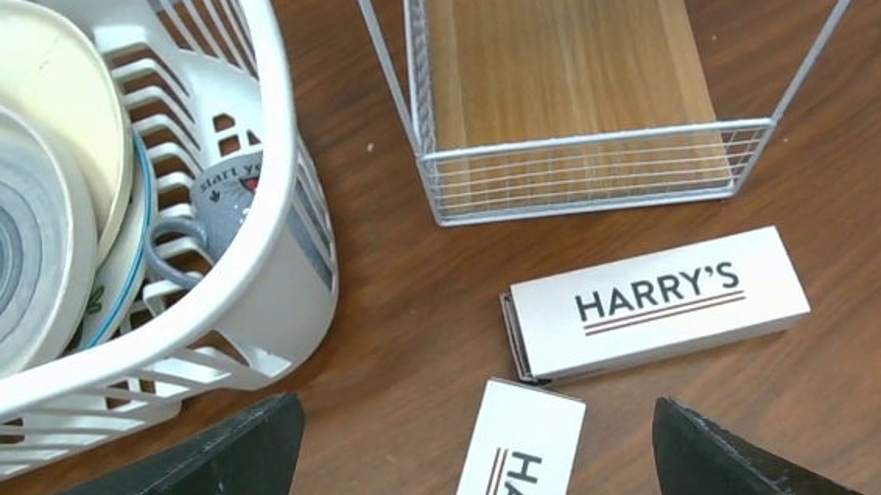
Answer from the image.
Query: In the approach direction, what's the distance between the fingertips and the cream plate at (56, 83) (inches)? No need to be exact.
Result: 10
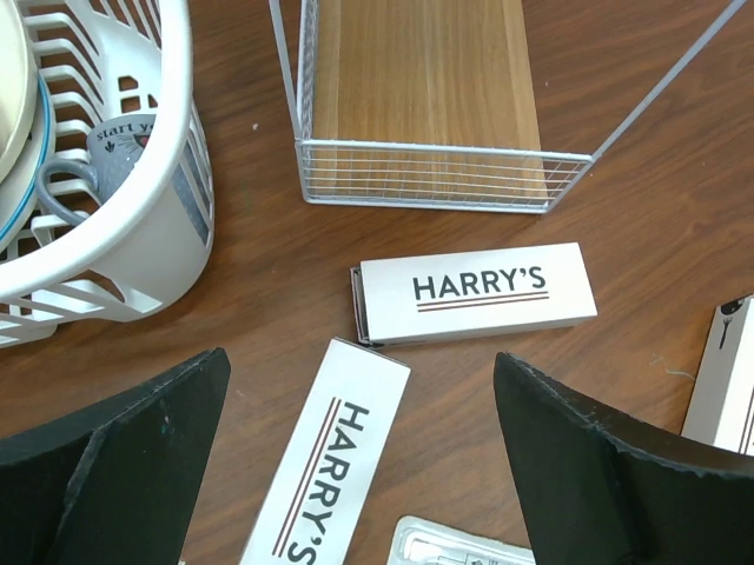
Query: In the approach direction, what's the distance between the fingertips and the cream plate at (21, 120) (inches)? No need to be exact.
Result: 7
